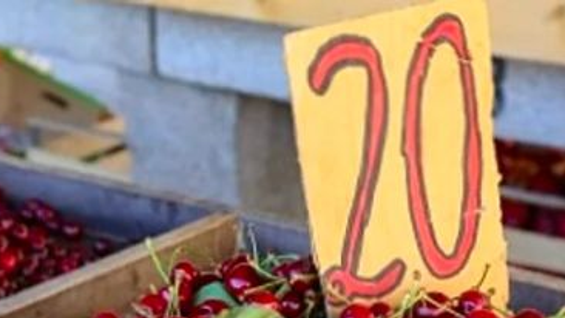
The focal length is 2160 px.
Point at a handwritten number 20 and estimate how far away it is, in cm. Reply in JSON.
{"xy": [411, 153], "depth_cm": 132.1}
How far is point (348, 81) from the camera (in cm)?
130.5
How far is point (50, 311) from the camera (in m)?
1.485
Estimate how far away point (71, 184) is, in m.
1.667
